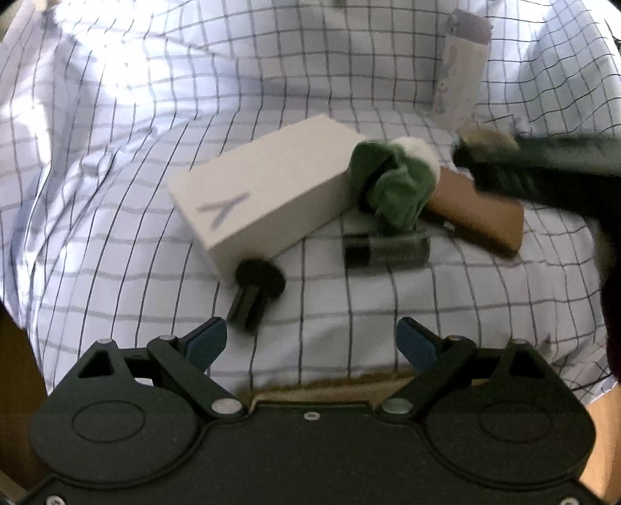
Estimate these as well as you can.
(1) Give me the range from the camera to the spot at (492, 279).
[1] 34.3 cm
[2] 21.0 cm
[3] 12.9 cm
Solution: [2]
(2) Give me the range from the camera to the spot at (183, 263).
[1] 35.4 cm
[2] 23.2 cm
Solution: [2]
(3) Give me the range from the camera to the spot at (350, 177).
[1] 22.6 cm
[2] 104.6 cm
[3] 62.8 cm
[4] 37.7 cm
Solution: [1]
(4) Give me the range from the camera to the spot at (289, 38).
[1] 21.8 cm
[2] 32.2 cm
Solution: [2]
